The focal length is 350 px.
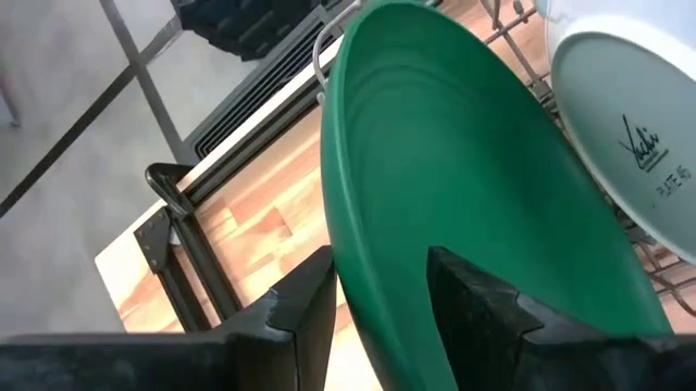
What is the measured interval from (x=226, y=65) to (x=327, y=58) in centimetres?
123.4

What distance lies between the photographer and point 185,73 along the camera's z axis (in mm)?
1491

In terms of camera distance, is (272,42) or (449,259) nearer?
(449,259)

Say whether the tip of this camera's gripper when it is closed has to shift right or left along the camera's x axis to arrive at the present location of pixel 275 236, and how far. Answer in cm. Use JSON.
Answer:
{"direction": "left", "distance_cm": 9.3}

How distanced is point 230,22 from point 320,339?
4.083 ft

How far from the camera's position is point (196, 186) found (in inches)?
16.21

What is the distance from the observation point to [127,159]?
5.344 feet

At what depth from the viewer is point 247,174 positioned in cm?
39.7

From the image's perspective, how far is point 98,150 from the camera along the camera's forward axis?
1.70m

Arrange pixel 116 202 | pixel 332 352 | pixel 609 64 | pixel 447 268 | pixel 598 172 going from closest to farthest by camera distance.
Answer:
pixel 447 268
pixel 609 64
pixel 598 172
pixel 332 352
pixel 116 202

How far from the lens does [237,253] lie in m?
0.40

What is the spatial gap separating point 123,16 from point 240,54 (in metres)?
0.80

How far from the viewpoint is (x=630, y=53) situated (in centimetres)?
14.9

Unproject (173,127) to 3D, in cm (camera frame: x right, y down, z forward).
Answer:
(-77.2, -31.1, 152.4)

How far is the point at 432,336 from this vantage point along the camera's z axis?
0.417ft

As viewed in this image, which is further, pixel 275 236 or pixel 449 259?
pixel 275 236

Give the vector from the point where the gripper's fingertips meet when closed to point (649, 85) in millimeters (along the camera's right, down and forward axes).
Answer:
(119, -68, 40)

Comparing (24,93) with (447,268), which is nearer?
(447,268)

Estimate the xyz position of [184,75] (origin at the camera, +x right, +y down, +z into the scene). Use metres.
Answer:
(-0.712, -0.529, 1.494)

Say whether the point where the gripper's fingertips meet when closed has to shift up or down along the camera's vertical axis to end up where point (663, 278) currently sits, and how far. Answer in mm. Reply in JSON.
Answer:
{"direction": "down", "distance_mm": 41}

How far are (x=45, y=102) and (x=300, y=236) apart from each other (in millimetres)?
2189

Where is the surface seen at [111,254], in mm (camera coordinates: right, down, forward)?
(-326, 76, 476)

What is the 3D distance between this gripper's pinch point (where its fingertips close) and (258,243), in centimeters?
30.9

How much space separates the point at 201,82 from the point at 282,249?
132.5 cm

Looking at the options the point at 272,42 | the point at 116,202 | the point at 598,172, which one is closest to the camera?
the point at 598,172

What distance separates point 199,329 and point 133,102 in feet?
5.17

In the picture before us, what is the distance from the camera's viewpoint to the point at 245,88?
2.569 feet
